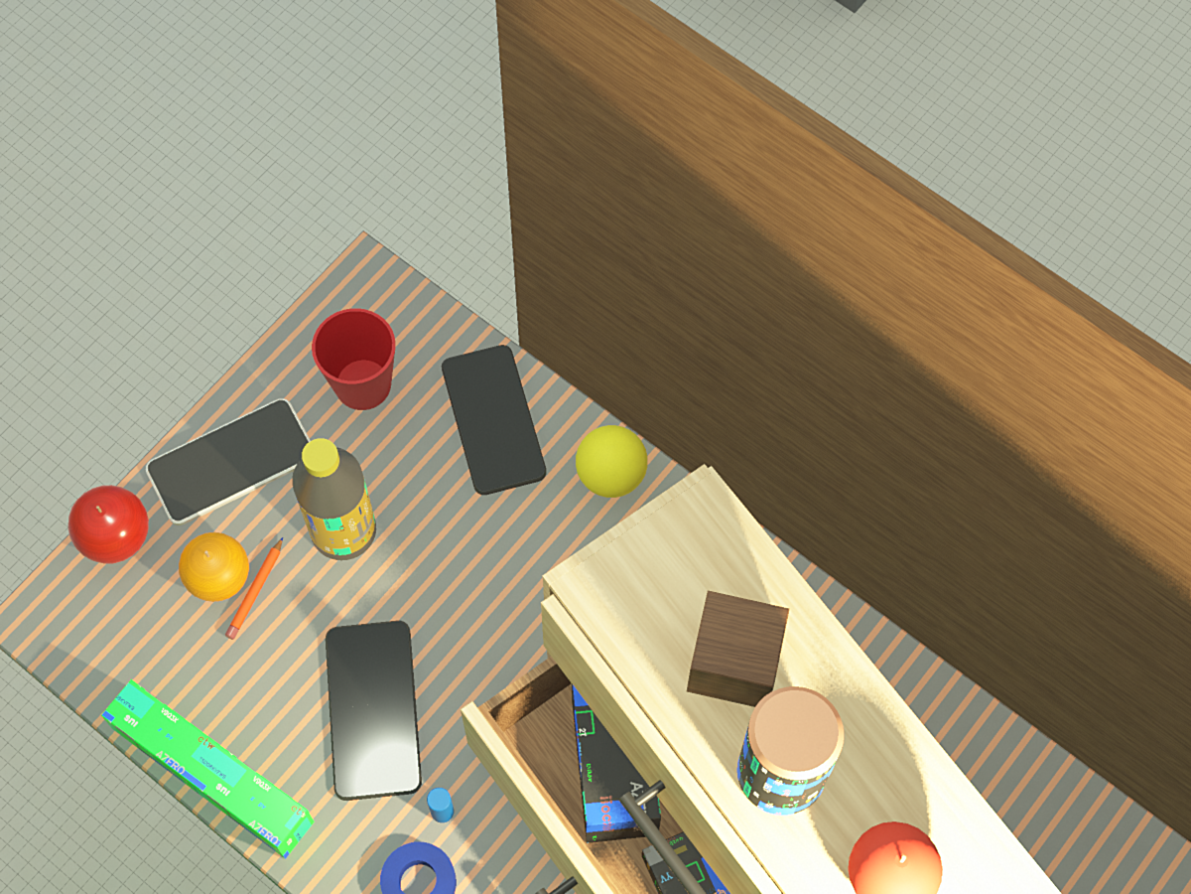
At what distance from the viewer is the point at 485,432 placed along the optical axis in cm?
188.6

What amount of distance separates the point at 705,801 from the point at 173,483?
63.9cm

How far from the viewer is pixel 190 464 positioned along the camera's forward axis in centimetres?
187.2

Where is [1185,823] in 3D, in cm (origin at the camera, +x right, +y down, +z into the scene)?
(69.0, 44.1, 235.3)

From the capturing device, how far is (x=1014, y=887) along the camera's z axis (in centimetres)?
147.0

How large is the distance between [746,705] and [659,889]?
25.5cm

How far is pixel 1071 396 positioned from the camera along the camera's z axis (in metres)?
1.772

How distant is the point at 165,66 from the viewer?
285.8 centimetres

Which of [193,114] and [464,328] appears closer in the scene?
[464,328]

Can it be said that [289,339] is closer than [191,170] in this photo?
Yes

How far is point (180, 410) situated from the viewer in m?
2.651

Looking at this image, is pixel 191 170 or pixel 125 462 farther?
pixel 191 170

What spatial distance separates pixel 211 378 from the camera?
267.0 centimetres

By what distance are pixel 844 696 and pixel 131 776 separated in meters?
1.223

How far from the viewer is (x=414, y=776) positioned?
175.9 cm

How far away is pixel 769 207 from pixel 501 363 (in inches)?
11.51

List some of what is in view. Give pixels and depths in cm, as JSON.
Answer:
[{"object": "cylinder", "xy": [440, 805], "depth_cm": 170.9}, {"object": "pen", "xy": [254, 591], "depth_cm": 182.4}]

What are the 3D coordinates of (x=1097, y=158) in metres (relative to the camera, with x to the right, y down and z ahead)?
(0.700, -0.403, 2.808)
